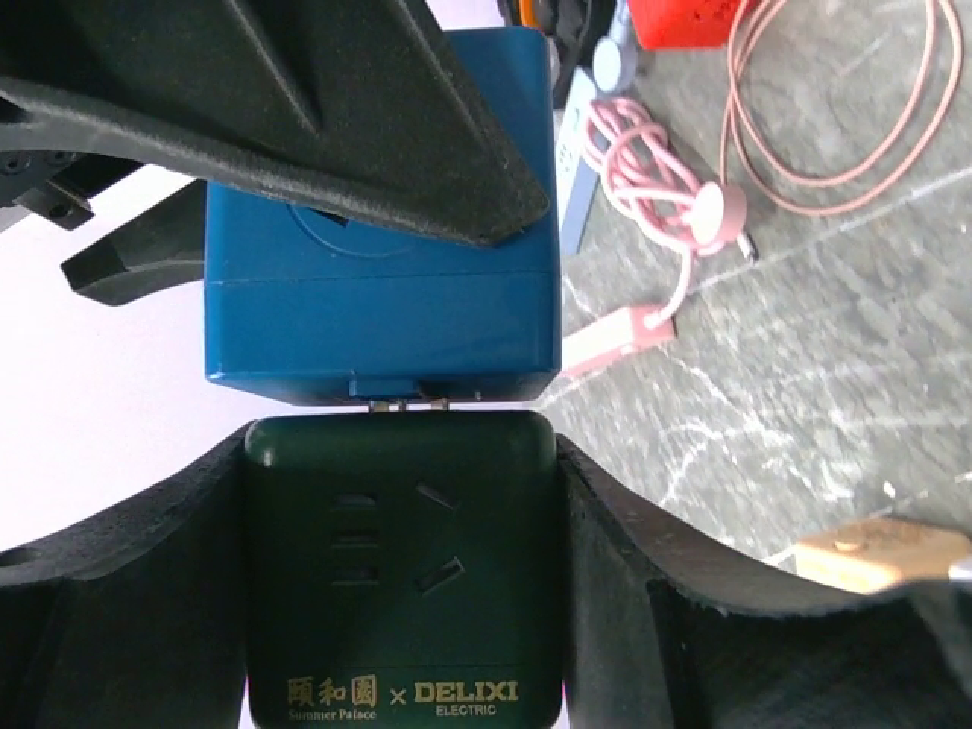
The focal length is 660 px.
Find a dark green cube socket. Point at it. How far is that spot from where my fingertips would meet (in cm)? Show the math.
Where the fingertips would meet: at (414, 445), depth ≈ 14.9 cm
Dark green cube socket: at (400, 532), depth ≈ 11.0 cm
Forward = object depth − fingertip depth = 11.0 − 14.9 = -3.9 cm
Right of the fingertips ≈ -0.1 cm
Down from the fingertips ≈ 1.0 cm
Straight-line distance = √(forward² + right² + down²) = √((-3.9)² + (-0.1)² + 1.0²) = 4.0 cm
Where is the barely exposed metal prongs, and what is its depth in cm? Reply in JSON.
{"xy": [407, 406], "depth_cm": 12.0}
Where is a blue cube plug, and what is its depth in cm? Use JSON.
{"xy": [377, 289], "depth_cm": 10.7}
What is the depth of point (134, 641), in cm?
7.7
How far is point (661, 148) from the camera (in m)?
0.459
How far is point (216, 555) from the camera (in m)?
0.104
